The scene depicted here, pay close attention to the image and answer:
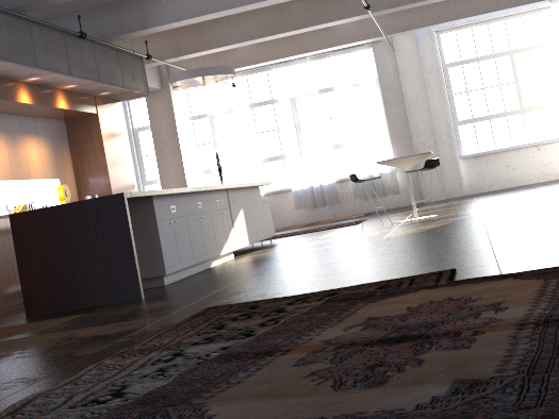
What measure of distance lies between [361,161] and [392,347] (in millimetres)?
18043

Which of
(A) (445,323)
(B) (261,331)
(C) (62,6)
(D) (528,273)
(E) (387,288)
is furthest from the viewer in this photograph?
(C) (62,6)

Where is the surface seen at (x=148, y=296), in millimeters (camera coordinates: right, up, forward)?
(-1189, -785, 8538)

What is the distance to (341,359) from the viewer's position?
349 centimetres

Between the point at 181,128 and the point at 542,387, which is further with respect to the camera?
the point at 181,128

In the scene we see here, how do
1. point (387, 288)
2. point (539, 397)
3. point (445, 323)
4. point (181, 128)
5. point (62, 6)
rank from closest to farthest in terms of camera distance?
1. point (539, 397)
2. point (445, 323)
3. point (387, 288)
4. point (62, 6)
5. point (181, 128)

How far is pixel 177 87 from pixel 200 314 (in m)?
8.94

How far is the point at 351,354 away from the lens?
11.6 feet

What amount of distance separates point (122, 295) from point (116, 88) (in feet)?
20.2

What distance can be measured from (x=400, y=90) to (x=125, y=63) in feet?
28.8

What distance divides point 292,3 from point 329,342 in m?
12.9

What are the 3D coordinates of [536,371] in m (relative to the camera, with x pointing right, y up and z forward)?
(0.73, -0.46, 2.79)

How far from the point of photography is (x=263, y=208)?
1444 centimetres

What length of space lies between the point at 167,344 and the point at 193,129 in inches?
704

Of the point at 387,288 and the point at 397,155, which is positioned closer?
the point at 387,288

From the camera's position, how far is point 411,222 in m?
13.4

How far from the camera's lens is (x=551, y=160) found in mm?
21016

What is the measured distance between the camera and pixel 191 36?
16.5 metres

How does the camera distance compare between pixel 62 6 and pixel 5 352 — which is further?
pixel 62 6

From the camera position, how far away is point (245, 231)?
13.0 meters

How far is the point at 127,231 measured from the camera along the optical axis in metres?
8.32

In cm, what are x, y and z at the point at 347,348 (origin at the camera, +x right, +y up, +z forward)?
(26, -54, 371)

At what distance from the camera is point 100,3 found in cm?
1361
